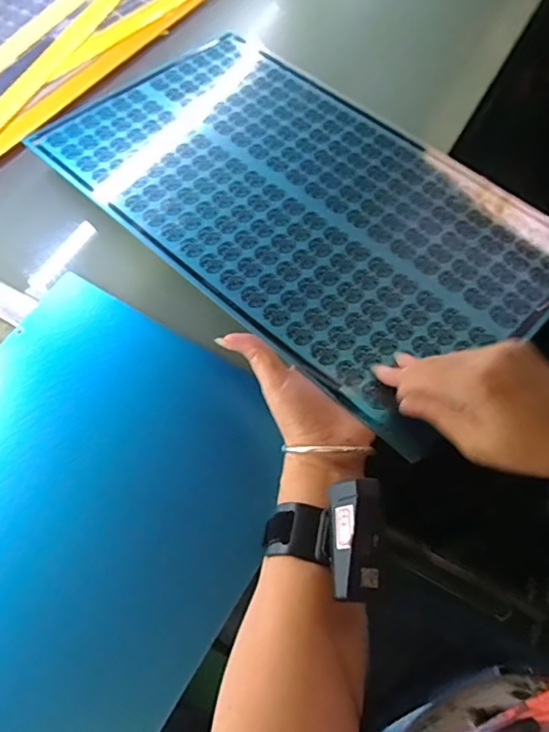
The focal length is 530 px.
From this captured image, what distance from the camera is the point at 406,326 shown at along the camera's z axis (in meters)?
0.467

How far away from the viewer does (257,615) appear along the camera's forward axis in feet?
1.075

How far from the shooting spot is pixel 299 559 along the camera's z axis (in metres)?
0.339

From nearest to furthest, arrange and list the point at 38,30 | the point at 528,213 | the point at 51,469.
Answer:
the point at 51,469 < the point at 528,213 < the point at 38,30

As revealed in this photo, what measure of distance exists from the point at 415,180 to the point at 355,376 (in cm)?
25.3

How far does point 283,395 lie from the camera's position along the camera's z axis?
39.5cm

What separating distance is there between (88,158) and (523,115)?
1.253m

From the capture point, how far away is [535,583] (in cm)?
88.0

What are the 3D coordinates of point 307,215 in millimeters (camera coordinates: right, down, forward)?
(31, -146, 528)

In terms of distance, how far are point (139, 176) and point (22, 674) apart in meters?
0.459

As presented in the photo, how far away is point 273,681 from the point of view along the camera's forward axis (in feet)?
0.970

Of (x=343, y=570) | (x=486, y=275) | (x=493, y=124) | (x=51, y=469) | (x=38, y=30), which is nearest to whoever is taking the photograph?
(x=343, y=570)

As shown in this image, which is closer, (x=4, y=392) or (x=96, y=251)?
(x=4, y=392)

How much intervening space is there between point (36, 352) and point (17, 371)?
24 mm

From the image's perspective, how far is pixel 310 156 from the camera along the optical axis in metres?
0.575

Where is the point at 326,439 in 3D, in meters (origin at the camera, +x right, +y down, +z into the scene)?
(0.037, 0.053, 0.385)

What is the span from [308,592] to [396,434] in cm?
13.8

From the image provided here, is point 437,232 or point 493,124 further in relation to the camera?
point 493,124

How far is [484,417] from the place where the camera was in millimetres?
344

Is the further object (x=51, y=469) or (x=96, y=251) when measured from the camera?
(x=96, y=251)

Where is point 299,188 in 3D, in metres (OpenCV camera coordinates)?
(0.024, -0.179, 0.548)

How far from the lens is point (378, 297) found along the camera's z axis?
1.575 feet

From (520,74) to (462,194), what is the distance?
1059mm
